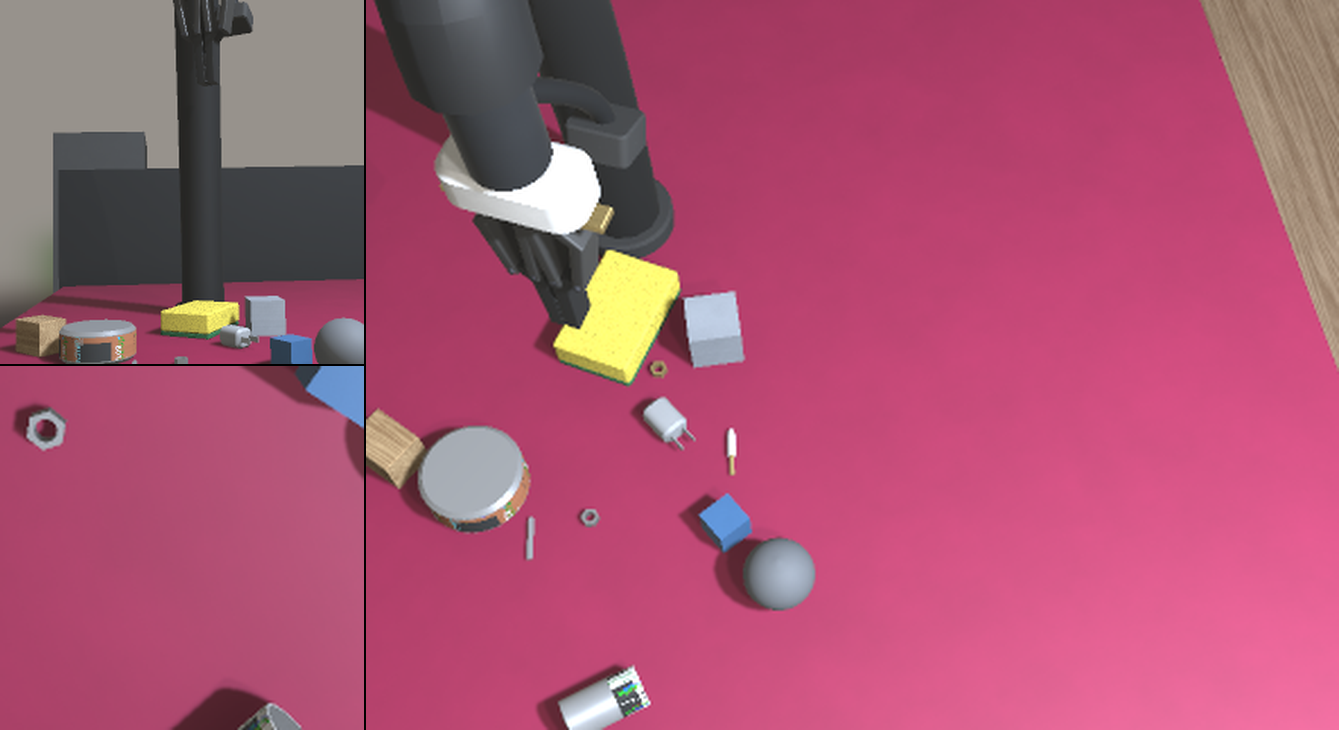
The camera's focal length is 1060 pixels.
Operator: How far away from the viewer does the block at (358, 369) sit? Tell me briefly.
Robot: I'd estimate 14.0 inches.
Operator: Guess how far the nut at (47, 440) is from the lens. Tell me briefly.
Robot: Approximately 15.3 inches.
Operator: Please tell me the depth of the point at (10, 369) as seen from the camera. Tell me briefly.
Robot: Looks like 15.0 inches.
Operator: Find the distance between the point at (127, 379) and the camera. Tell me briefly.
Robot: Approximately 15.1 inches.
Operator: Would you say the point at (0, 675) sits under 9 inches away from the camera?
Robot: No.
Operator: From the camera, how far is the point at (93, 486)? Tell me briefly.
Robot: It's roughly 15.7 inches from the lens.
